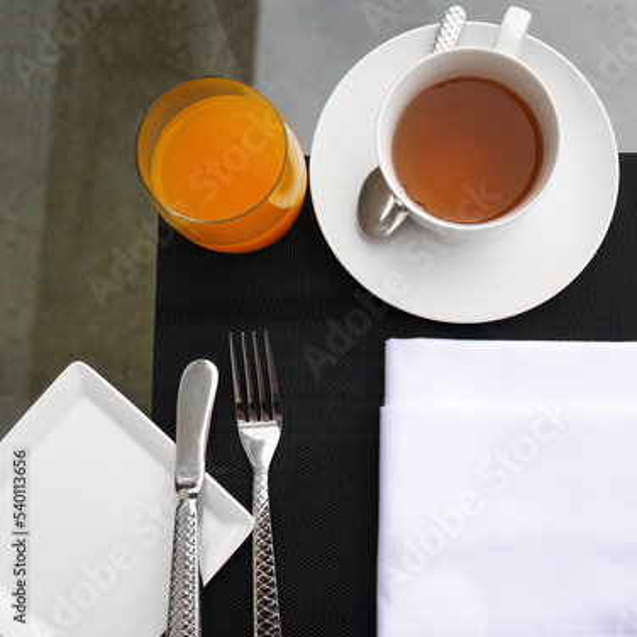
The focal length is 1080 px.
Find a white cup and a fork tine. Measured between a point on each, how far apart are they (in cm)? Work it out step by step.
White cup: at (473, 68), depth ≈ 50.4 cm
Fork tine: at (271, 378), depth ≈ 54.8 cm
Offset in the image plane ≈ 17.8 cm
Depth offset = 54.8 - 50.4 = 4.4 cm
Total distance = sqrt(offset in the image plane^2 + depth offset^2) = sqrt(17.8^2 + 4.4^2) = 18.3 cm
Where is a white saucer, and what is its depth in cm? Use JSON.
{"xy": [449, 260], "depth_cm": 52.8}
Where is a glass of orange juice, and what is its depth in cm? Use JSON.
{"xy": [221, 165], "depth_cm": 53.0}
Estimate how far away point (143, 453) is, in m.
0.546
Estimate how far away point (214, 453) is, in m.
0.549
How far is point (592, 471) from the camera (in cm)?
53.2
